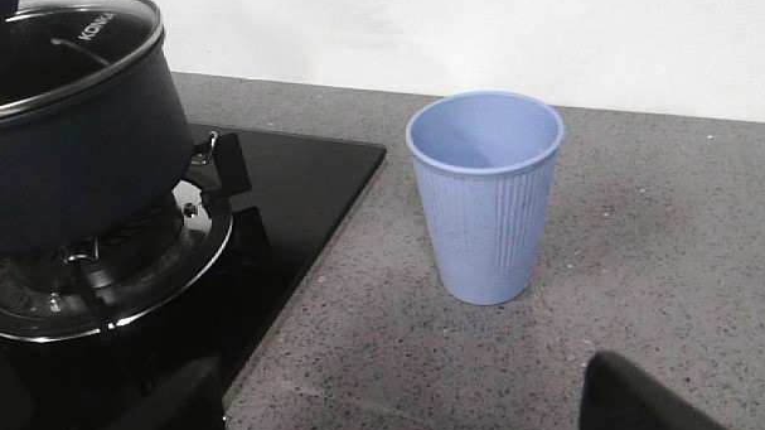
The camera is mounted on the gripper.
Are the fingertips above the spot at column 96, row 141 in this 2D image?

No.

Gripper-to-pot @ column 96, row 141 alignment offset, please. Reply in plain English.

I'd say 6.2 in left and 0.1 in up.

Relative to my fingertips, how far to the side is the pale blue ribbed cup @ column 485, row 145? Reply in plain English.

Close to 1.9 in right.

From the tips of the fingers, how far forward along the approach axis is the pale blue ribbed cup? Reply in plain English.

About 10.3 in, forward only.

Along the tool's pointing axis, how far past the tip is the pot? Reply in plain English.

The pot: 8.7 in.

